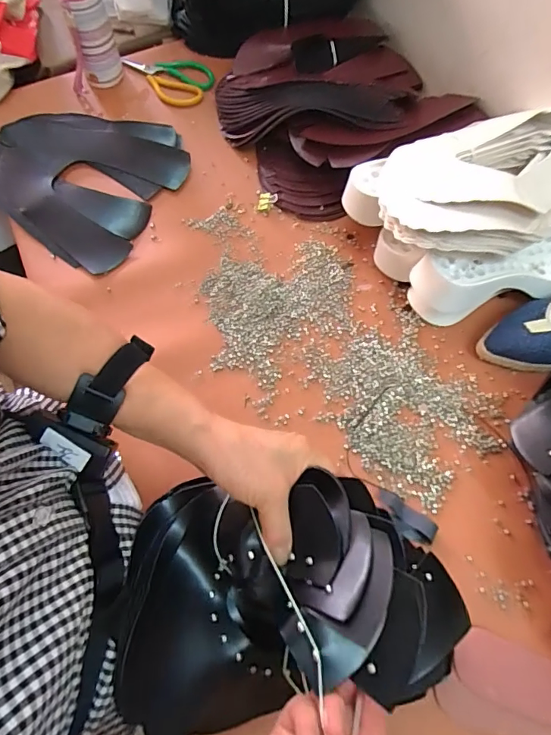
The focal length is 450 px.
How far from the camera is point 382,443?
0.535m

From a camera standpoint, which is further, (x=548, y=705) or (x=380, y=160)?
(x=380, y=160)

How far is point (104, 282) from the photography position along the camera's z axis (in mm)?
582

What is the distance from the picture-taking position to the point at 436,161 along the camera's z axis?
1.771 feet

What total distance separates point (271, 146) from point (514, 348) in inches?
16.55

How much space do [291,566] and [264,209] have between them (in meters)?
0.462

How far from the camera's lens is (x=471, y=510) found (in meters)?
0.518

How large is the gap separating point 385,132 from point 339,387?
0.356 metres

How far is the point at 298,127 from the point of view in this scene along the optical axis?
1.964ft

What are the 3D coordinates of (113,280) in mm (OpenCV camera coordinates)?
(-219, -119, 585)

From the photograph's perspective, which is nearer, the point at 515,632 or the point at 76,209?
the point at 515,632

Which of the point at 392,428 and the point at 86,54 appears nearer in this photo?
the point at 392,428

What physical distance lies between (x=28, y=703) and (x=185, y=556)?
17.8cm

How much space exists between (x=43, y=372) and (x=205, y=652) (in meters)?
0.268

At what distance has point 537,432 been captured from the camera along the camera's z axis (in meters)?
0.470

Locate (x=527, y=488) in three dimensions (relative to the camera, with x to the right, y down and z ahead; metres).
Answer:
(0.265, 0.124, 0.527)

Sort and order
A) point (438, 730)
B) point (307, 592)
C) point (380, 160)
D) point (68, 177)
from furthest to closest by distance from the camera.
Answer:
point (68, 177)
point (380, 160)
point (438, 730)
point (307, 592)

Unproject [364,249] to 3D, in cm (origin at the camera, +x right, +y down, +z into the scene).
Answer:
(12.1, -16.6, 62.0)

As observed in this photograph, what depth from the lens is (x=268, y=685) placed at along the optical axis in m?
0.414

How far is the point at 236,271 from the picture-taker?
59.4cm

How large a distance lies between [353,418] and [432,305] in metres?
0.165

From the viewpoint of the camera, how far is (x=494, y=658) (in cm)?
47.1

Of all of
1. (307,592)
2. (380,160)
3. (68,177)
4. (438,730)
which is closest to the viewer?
(307,592)
